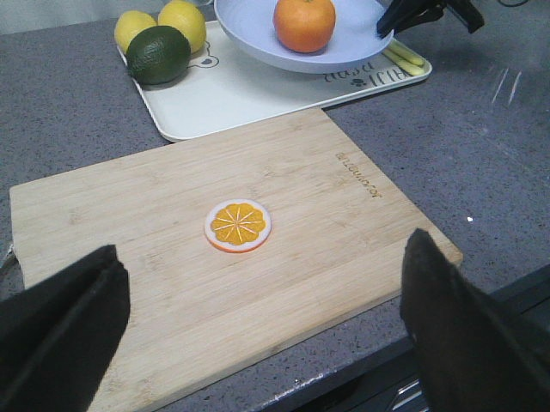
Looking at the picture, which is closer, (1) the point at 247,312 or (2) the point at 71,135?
(1) the point at 247,312

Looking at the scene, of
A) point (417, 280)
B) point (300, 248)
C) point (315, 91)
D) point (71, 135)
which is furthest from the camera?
point (315, 91)

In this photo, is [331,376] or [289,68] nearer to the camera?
[331,376]

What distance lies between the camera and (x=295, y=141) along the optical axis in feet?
1.468

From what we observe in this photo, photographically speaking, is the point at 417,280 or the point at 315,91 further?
the point at 315,91

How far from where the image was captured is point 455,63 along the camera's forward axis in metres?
0.597

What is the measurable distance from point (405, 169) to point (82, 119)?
0.364 metres

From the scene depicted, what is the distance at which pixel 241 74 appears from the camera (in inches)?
22.26

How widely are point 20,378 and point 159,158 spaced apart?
0.370 metres

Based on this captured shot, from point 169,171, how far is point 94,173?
70 mm

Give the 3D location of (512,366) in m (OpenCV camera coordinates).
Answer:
(0.038, 0.029, 0.068)

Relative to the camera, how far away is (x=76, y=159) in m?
0.439

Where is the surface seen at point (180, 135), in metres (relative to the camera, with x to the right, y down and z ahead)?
(-0.106, -0.058, 0.469)

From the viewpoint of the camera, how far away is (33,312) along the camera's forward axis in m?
0.069

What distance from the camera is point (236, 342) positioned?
291mm

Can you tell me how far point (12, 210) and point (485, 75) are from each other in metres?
0.574

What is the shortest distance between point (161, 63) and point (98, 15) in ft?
0.842

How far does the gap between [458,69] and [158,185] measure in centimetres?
43.9

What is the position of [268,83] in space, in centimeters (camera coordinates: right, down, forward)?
(-0.9, -13.5, 54.9)

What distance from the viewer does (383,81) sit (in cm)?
56.0

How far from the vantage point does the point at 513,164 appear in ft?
1.440

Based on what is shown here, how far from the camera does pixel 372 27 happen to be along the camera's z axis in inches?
21.63

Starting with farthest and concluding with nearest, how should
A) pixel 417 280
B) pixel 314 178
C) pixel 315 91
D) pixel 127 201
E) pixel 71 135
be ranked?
1. pixel 315 91
2. pixel 71 135
3. pixel 314 178
4. pixel 127 201
5. pixel 417 280
